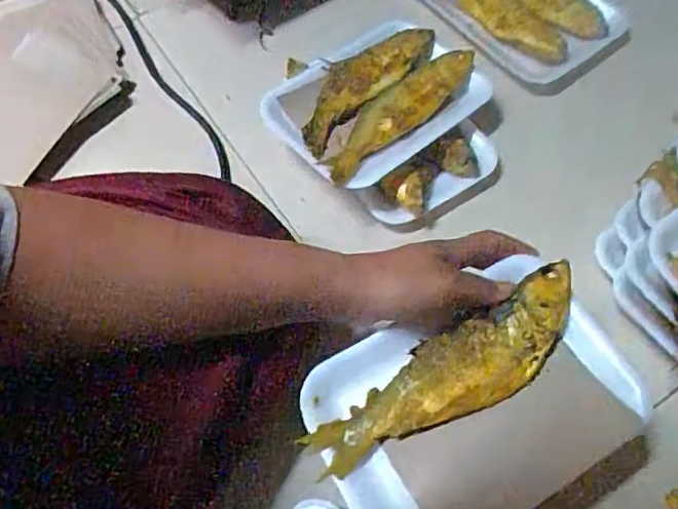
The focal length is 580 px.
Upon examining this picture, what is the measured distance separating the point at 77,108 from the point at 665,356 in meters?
0.578

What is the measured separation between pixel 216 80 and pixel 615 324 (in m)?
0.545

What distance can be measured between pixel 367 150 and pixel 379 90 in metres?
0.062

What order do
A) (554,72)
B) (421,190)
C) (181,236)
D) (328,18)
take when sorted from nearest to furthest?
(181,236) < (421,190) < (554,72) < (328,18)

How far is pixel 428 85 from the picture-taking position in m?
0.515

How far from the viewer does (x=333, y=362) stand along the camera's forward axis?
13.94 inches

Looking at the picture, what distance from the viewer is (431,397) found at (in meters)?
0.345

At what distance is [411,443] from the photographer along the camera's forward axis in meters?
0.406

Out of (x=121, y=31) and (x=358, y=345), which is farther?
(x=121, y=31)

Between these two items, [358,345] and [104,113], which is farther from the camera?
[104,113]

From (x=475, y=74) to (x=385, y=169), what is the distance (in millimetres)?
140

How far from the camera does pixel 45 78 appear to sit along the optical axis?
569 millimetres

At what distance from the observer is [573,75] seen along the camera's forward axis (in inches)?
21.72

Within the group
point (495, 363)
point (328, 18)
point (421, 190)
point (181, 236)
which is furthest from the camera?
point (328, 18)

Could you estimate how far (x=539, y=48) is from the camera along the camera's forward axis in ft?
1.871

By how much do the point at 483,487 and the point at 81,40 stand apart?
54.8cm

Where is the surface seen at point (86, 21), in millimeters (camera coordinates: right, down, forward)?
(-256, -237, 586)

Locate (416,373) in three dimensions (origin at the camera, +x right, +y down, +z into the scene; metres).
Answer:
(0.048, 0.073, 0.355)

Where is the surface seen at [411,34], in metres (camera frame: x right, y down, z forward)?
(0.068, -0.207, 0.542)

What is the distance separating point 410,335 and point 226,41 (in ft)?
1.500

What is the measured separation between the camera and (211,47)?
68.5 centimetres

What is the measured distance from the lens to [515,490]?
1.299 feet
